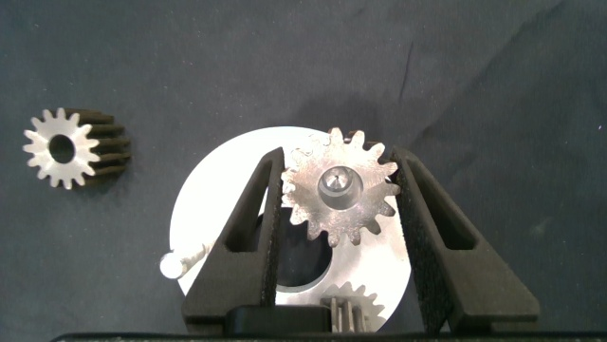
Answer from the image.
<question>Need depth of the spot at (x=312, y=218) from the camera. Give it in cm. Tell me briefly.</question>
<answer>The depth of the spot at (x=312, y=218) is 10.7 centimetres.</answer>
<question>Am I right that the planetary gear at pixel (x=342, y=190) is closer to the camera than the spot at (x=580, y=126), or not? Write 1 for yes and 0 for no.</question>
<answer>1</answer>
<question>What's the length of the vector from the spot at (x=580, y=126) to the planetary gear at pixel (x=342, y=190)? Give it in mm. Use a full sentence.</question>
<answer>The straight-line distance between the spot at (x=580, y=126) and the planetary gear at pixel (x=342, y=190) is 138 millimetres.</answer>
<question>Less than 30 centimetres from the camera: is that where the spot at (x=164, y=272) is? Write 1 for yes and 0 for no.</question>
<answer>1</answer>
